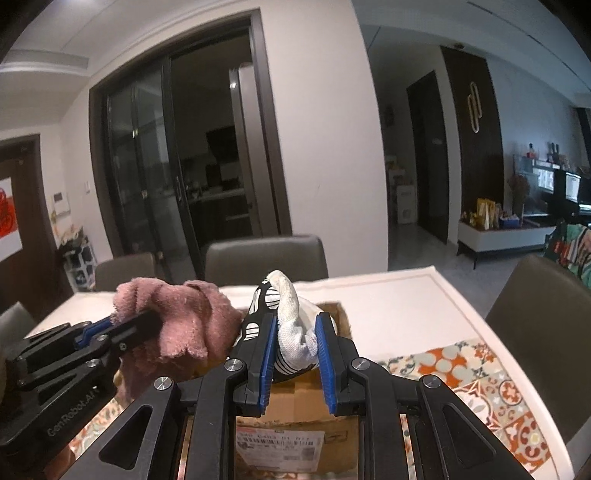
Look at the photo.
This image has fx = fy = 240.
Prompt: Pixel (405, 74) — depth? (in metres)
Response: roughly 2.388 metres

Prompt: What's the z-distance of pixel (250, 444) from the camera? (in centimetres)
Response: roughly 12.9 centimetres

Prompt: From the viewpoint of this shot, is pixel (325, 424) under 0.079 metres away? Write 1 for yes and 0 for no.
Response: 0

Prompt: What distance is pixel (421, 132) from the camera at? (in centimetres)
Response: roughly 261.8 centimetres

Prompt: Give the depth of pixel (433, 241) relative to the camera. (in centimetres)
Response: roughly 254.2 centimetres

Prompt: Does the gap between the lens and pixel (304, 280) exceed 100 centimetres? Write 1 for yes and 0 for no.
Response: 0

